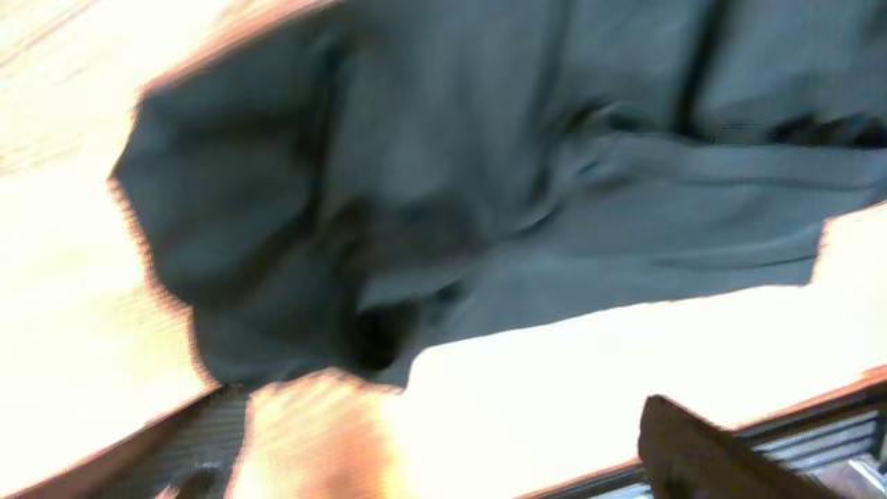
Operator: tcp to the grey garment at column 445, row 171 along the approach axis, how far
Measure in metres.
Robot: 0.152
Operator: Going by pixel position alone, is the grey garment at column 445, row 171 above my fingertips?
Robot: yes
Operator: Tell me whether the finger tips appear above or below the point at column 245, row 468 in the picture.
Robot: above
